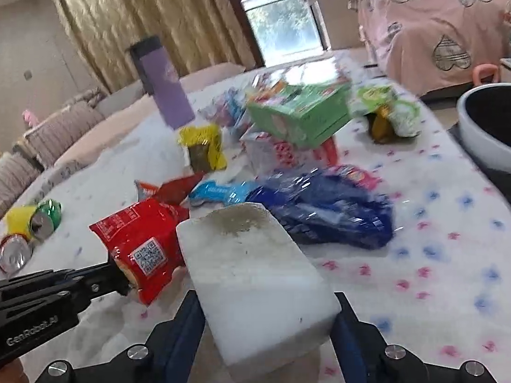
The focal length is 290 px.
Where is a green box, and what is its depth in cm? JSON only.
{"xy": [300, 113], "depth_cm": 19.0}
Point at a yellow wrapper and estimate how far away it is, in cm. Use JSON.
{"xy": [204, 143], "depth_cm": 30.5}
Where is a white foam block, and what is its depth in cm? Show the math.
Pixel: (253, 272)
Endpoints: (201, 306), (312, 264)
Size in the image = √((312 - 201)² + (306 - 264)²) = 119 px
True size ≈ 4.7 cm
Depth = focal length × true size / size in the image = 290 × 4.7 / 119 = 11.5 cm
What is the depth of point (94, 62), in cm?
213.2
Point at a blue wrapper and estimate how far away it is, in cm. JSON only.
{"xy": [332, 206], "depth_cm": 16.5}
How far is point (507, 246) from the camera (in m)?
0.132
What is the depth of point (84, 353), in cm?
18.2
